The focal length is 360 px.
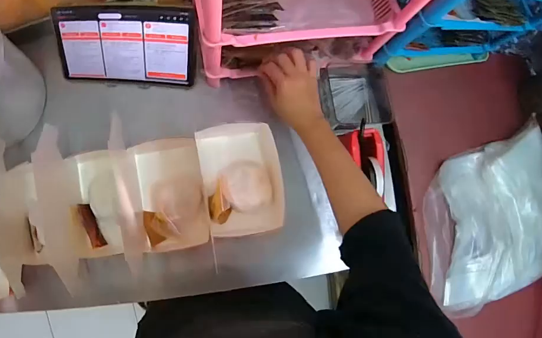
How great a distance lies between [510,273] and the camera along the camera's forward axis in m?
0.621

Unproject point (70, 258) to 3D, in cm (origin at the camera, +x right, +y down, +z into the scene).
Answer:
(-33.9, 15.1, 53.6)

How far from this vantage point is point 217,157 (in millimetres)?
609

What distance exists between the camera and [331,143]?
1.657 ft

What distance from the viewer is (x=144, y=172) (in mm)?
642

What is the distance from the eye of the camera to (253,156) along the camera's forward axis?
62.6 cm

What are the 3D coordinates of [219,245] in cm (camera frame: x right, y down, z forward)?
(-9.1, 13.6, 63.3)

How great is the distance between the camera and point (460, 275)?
0.634 m

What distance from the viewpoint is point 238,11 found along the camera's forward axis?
18.68 inches

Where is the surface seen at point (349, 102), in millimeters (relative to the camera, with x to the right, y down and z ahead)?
(154, -128, 677)

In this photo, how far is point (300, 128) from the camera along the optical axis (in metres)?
0.515

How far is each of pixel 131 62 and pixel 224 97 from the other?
18.0cm

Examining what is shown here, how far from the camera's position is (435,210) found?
0.646 m

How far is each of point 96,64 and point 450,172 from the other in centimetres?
68.8
